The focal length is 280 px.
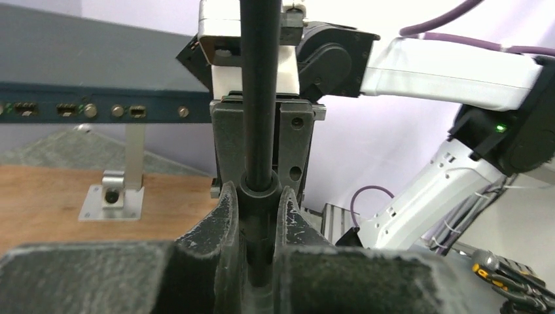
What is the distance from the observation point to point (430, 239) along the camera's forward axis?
28.14 inches

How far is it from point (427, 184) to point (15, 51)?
491 mm

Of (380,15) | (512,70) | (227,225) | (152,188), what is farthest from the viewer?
(152,188)

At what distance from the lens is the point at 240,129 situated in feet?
0.581

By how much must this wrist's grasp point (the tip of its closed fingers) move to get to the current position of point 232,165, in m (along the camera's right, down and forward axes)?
(-0.023, -0.013, 0.034)

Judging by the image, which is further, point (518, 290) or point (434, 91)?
point (518, 290)

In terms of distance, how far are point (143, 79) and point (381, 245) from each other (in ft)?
1.217

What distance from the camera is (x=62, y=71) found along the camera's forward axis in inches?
10.85

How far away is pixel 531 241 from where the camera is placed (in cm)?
79.8

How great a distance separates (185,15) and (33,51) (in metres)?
0.388

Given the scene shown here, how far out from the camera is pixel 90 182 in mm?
574

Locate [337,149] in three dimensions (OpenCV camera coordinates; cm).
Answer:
(14.8, -2.3, 69.2)

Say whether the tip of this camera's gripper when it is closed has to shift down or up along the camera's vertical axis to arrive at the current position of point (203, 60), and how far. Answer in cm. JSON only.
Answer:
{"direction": "up", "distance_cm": 10.2}

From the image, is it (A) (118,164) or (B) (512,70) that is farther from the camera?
(A) (118,164)

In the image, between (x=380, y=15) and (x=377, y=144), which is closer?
(x=380, y=15)

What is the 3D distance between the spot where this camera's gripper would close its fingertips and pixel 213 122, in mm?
59

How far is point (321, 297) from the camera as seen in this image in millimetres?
30

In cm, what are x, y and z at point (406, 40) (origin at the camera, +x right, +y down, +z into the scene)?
(11.8, -10.8, 25.5)

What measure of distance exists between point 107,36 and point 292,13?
37.6 centimetres

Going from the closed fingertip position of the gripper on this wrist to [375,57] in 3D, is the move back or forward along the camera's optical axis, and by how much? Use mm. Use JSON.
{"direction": "forward", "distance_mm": 105}

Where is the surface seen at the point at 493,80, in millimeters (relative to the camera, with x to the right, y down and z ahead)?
(215, -78, 277)

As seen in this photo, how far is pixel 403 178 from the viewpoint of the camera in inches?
27.32

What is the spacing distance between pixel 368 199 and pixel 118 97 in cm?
62.6

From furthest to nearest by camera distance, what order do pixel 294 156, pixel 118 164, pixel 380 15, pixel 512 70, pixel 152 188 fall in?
pixel 118 164, pixel 152 188, pixel 380 15, pixel 512 70, pixel 294 156

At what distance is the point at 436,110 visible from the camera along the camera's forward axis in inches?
23.94

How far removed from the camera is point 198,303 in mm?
40

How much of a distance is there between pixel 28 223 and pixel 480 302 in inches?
34.42
